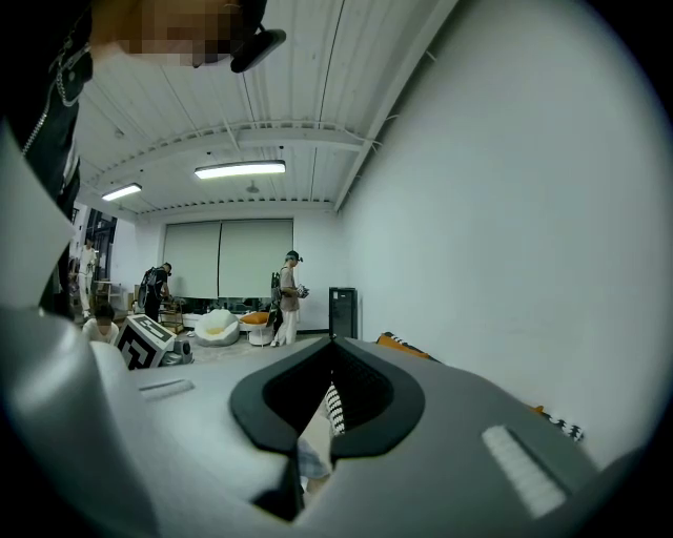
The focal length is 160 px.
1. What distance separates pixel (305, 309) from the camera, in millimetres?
3314
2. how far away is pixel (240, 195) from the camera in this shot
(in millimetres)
3035
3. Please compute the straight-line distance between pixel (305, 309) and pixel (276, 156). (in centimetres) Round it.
289
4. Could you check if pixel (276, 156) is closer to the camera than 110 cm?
Nope.
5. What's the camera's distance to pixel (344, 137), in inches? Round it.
63
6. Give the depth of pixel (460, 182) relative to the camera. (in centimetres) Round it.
70
